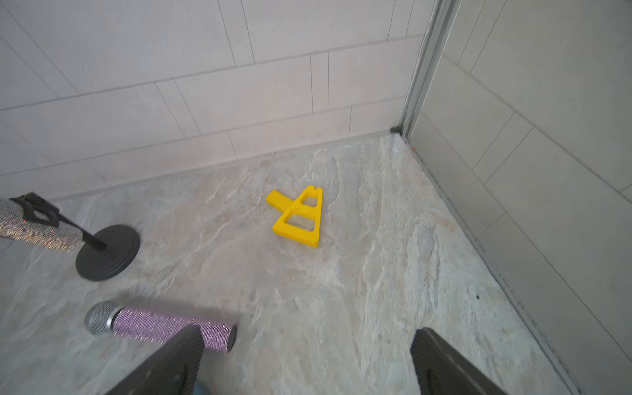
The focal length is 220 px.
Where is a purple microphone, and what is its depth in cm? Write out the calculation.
Location: (130, 323)
Edges: (85, 315), (236, 335)
Span in pixels = √((236 − 85)² + (335 − 315)²) = 152 px
Actual span ≈ 26.9 cm
Distance from the camera = focal length × actual span / span in pixels = 220 × 26.9 / 152 = 38.9 cm
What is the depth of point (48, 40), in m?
0.36
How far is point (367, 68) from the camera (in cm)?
49.7
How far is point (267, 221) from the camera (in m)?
0.50
